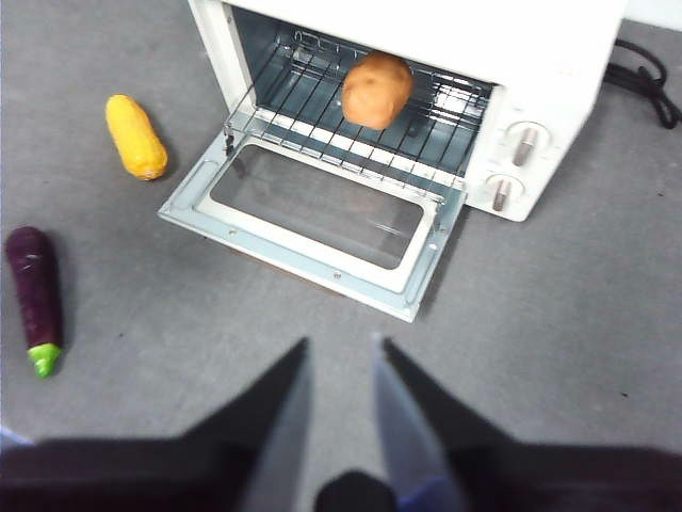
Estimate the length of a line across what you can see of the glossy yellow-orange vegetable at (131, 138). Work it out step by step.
Actual size ≈ 4.5 cm
Endpoints: (117, 145), (152, 128)
Size in pixels = sqrt((152 - 117)^2 + (145 - 128)^2) = 39 px
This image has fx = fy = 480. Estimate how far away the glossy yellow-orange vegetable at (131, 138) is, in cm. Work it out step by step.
Depth = focal length * actual size / size in pixels = 480 * 4.5 / 39 = 55.4 cm
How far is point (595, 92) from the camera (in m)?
0.366
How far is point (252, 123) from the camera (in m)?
0.573
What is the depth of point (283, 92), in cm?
56.4
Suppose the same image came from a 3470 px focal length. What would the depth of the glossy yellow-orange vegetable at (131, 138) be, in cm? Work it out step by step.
Depth = focal length * actual size / size in pixels = 3470 * 4.5 / 39 = 400.4 cm
